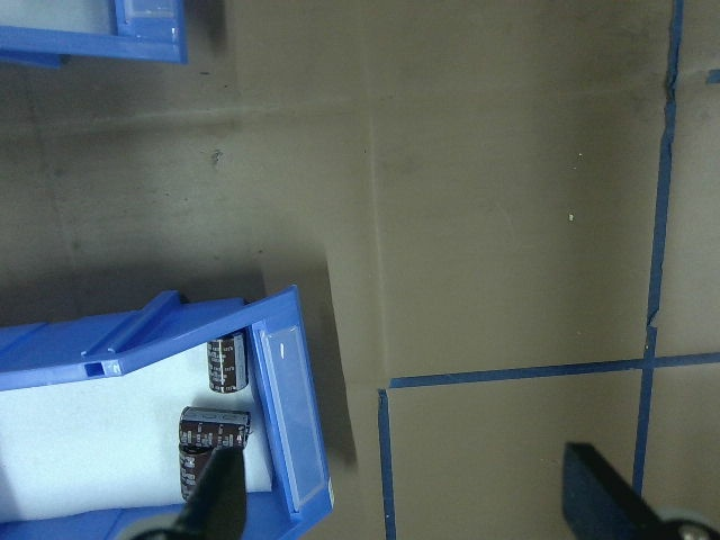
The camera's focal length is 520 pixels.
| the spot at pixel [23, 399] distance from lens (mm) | 435 |
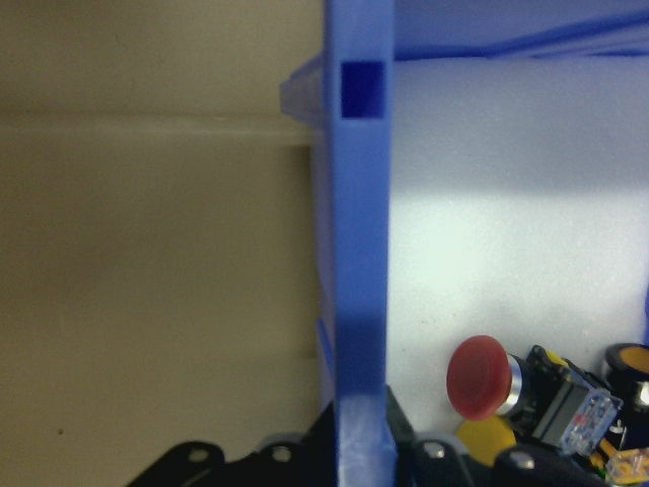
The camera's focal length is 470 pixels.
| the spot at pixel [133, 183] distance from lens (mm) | 267 |
